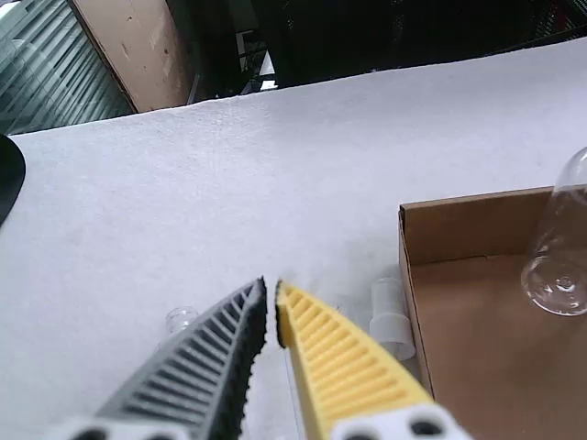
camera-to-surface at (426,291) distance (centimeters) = 26.0
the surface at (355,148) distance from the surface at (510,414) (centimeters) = 23.3
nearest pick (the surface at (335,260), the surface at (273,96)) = surface at (335,260)
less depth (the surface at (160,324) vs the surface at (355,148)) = surface at (160,324)
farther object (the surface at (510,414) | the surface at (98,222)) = surface at (98,222)
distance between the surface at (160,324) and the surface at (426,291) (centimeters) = 17.6
